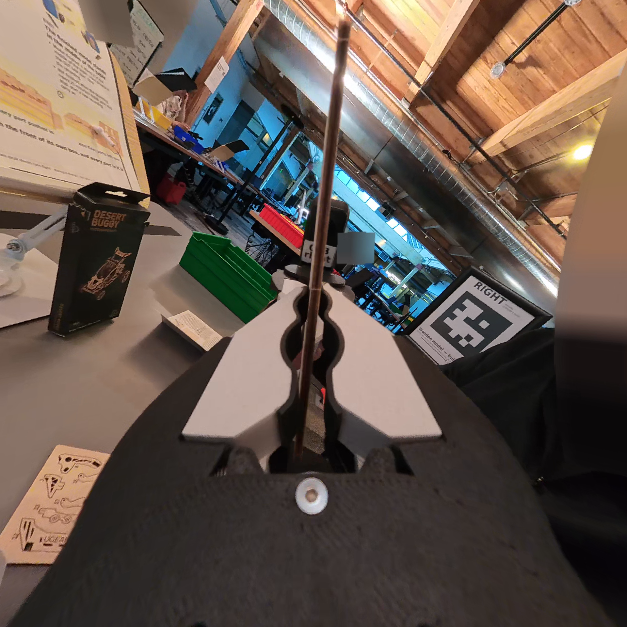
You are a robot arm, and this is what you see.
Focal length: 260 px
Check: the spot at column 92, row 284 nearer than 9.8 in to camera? no
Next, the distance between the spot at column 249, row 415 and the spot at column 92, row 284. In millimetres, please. 396 mm
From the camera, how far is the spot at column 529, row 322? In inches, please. 27.7 in
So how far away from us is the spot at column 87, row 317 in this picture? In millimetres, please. 366 mm
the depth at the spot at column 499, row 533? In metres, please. 0.045 m
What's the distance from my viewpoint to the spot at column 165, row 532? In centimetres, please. 4.5 cm
